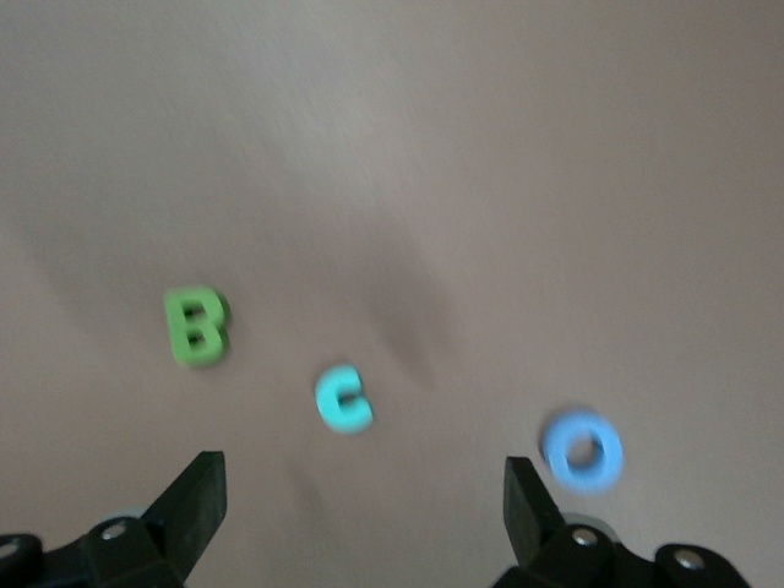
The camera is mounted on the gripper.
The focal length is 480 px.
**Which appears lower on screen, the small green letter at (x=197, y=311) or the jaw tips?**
the jaw tips

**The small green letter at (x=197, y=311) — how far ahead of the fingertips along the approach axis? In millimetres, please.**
51

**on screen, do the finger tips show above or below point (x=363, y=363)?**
below

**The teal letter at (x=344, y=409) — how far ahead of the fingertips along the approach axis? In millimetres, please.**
43

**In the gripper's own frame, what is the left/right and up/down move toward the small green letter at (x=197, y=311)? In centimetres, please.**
7.8 to the left and 5.2 up

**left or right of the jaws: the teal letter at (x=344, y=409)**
left

